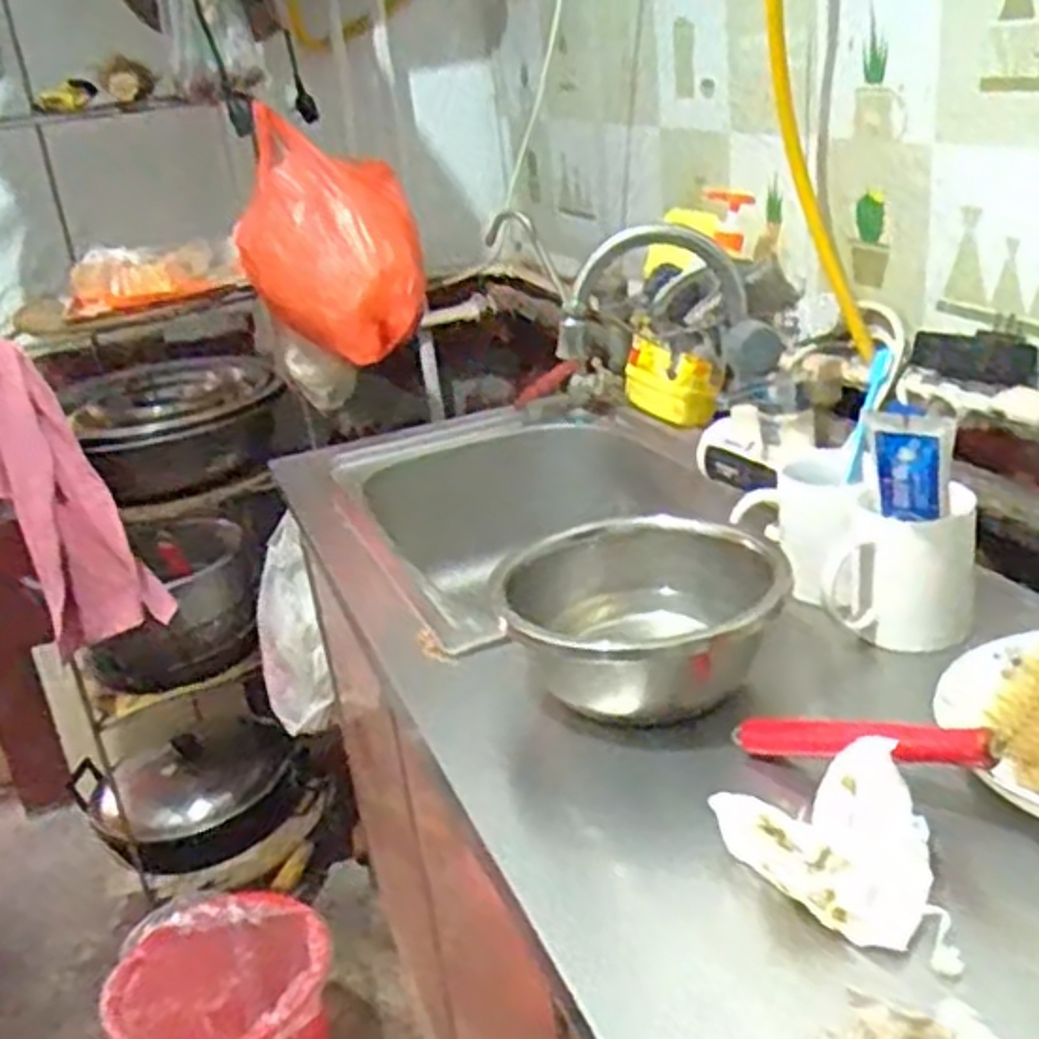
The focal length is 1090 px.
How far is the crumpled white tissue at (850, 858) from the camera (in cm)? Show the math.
Edge pixels: (860, 738), (952, 978)
True span ≈ 12.3 cm
Apparent span = √((952 - 860)² + (978 - 738)²) = 257 px
Depth = focal length · true span / apparent span = 1090 · 12.3 / 257 = 52.2 cm
